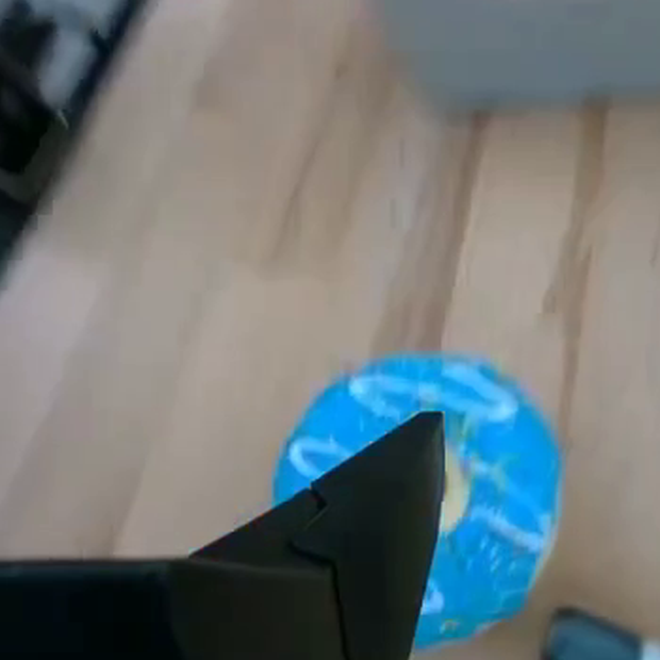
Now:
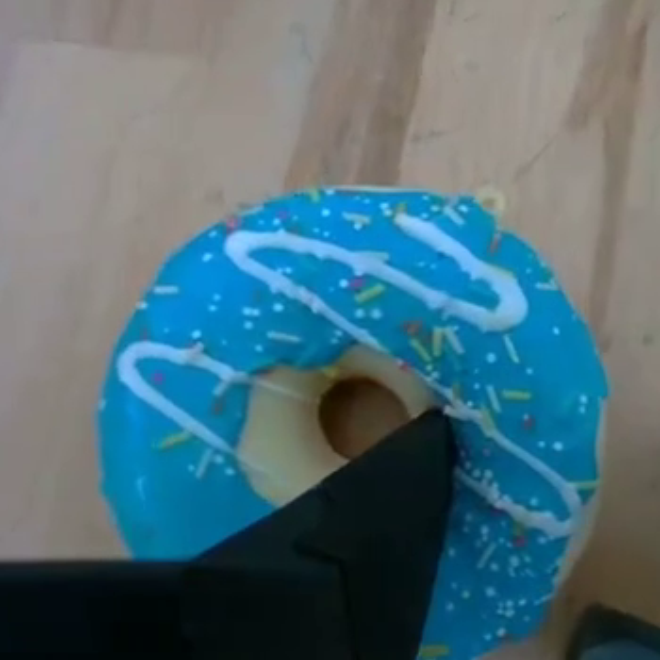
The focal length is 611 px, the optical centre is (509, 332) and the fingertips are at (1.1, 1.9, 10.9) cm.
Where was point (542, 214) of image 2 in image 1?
[529, 363]
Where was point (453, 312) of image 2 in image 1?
[472, 412]
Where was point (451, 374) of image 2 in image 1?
[472, 445]
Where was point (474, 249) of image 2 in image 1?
[483, 385]
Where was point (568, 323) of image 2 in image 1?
[535, 424]
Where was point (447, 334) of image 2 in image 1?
[468, 430]
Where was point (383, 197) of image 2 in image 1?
[435, 356]
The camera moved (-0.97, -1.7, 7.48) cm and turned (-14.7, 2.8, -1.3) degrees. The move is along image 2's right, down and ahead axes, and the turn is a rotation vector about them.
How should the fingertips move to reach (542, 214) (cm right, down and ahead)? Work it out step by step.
Same point in image 1: (529, 363)
Lens distortion: small
Corrected for the turn = (529, 363) rotated by (14.7, -2.8, 1.3) degrees = (500, 205)
Disparity in x = 500 - 542 = -42 px
Pixels from centre = 500 - 509 = -9 px
Depth = (focal length * move right - pixels from centre * move ahead) / disparity = (611 * (-0.97) - (-9) * 7.48) / (-42) = (-592.67 - (-67.32)) / (-42) = -525.35 / (-42) = 12.5 cm
Right of the camera = (x - centre x) * depth / focal length = (542 - 509) * 12.5 / 611 = 0.7 cm
Down from the camera = (y - centre y) * depth / focal length = (214 - 332) * 12.5 / 611 = -2.4 cm
Offset = (right, down, depth) - fingertips = (0.7, -2.4, 12.5) - (1.1, 1.9, 10.9) = (-0.4, -4.3, 1.6) cm
Between the fingers? no
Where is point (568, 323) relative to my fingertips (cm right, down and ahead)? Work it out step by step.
Same point in image 1: (535, 424)
Lens distortion: small
Corrected for the turn = (535, 424) rotated by (14.7, -2.8, 1.3) degrees = (505, 266)
Disparity in x = 505 - 568 = -63 px
Pixels from centre = 505 - 509 = -4 px
Depth = (focal length * move right - pixels from centre * move ahead) / disparity = (611 * (-0.97) - (-4) * 7.48) / (-63) = (-592.67 - (-29.92)) / (-63) = -562.75 / (-63) = 8.9 cm
Right of the camera = (x - centre x) * depth / focal length = (568 - 509) * 8.9 / 611 = 0.9 cm
Down from the camera = (y - centre y) * depth / focal length = (323 - 332) * 8.9 / 611 = -0.1 cm
Offset = (right, down, depth) - fingertips = (0.9, -0.1, 8.9) - (1.1, 1.9, 10.9) = (-0.2, -2.0, -2.0) cm
Between the fingers? no
